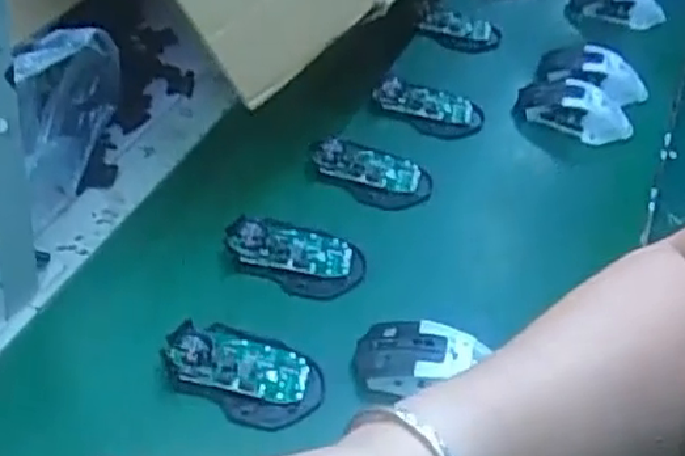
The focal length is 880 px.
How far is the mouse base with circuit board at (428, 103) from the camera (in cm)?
91.0
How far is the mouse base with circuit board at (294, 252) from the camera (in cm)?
72.9
